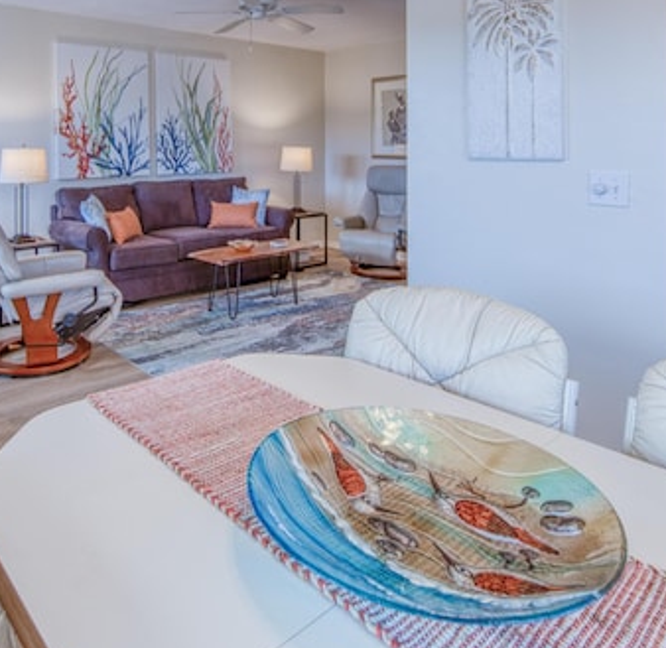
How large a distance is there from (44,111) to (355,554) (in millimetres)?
5945

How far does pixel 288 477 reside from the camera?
1.04 metres

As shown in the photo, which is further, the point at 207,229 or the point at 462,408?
the point at 207,229

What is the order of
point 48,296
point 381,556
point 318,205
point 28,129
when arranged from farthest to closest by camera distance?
point 318,205 → point 28,129 → point 48,296 → point 381,556

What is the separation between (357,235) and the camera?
685 cm

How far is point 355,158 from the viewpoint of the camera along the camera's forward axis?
8.42m

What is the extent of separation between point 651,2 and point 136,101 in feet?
16.5

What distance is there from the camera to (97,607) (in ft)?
2.65

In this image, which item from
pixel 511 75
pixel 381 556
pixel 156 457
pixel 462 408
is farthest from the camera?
pixel 511 75

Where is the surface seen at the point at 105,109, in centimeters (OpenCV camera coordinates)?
(-217, -203, 611)

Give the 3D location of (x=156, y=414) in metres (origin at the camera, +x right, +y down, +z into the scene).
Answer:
(-0.38, 0.20, 1.39)

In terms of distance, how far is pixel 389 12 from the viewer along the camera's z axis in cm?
624

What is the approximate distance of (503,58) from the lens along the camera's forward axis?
2814mm

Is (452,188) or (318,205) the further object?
(318,205)

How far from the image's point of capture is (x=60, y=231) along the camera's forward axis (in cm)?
545

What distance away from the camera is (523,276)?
290 cm

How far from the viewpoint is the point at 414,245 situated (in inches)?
128

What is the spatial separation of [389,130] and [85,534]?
748 centimetres

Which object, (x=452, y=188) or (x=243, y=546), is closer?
(x=243, y=546)

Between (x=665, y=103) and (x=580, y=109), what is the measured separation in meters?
0.29

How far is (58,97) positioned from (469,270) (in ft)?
14.6

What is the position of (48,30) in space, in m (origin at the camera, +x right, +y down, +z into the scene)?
(-2.53, -2.59, 5.66)

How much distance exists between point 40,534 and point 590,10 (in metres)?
2.58
